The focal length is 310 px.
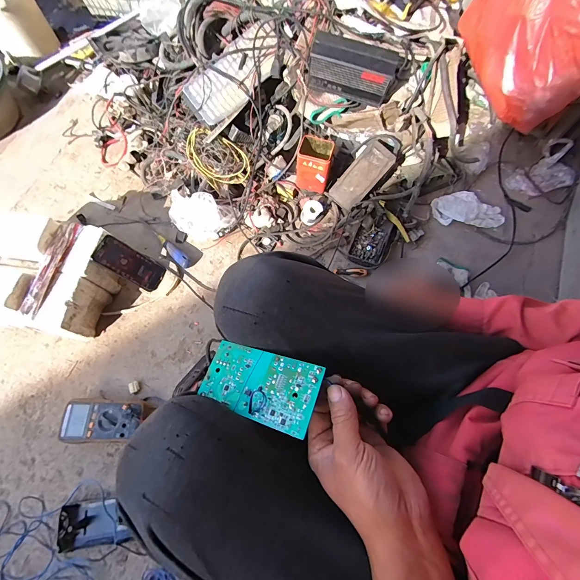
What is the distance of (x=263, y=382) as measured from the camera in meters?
0.308

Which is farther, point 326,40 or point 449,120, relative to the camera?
point 449,120

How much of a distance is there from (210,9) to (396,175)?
0.675m

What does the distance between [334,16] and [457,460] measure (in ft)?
3.119

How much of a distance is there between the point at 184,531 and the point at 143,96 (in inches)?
49.66

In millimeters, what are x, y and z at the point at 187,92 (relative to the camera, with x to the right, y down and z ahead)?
(-278, -536, 840)

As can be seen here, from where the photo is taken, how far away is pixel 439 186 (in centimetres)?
89.7

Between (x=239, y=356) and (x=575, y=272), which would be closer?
(x=239, y=356)

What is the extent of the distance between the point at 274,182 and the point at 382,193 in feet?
1.058

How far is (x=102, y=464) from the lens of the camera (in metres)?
0.683

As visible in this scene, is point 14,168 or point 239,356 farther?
point 14,168

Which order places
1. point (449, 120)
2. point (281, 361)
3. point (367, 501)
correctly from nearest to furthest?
point (367, 501) → point (281, 361) → point (449, 120)

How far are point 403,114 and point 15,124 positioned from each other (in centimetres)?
141.6

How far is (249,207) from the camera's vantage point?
2.992 ft

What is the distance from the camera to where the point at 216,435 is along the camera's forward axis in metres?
0.257

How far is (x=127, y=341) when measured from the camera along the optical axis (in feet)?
2.601

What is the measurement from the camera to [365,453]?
0.822 feet

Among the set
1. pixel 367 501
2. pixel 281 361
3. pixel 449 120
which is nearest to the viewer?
pixel 367 501

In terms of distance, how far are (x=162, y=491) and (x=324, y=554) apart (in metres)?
0.145

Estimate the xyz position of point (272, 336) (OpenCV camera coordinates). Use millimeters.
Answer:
(-18, 49, 324)

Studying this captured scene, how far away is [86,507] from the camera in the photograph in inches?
25.40

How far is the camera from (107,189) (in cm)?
99.5

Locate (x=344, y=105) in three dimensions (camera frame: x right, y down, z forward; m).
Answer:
(0.135, -0.454, 0.762)
